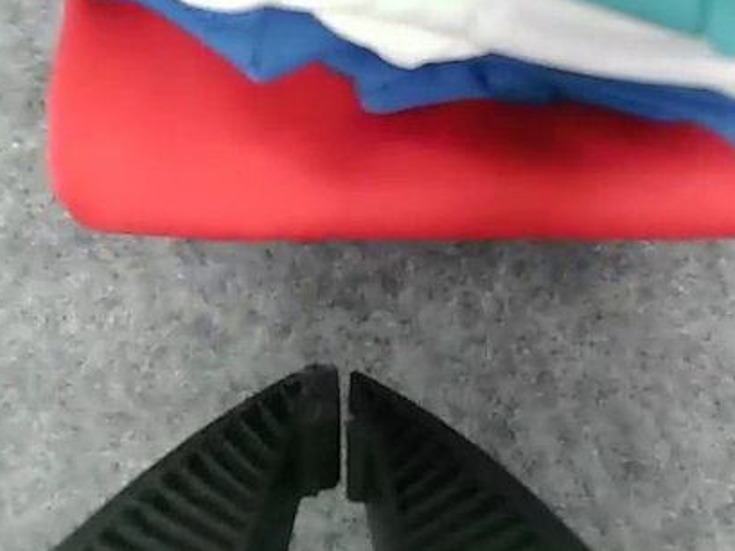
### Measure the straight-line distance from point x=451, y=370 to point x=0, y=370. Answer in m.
0.077 metres

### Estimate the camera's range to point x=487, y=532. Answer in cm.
9.5 centimetres

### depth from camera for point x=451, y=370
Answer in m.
0.139 metres

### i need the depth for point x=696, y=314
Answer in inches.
5.5 inches

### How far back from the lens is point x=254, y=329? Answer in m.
0.141 metres

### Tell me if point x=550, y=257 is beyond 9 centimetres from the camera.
Yes

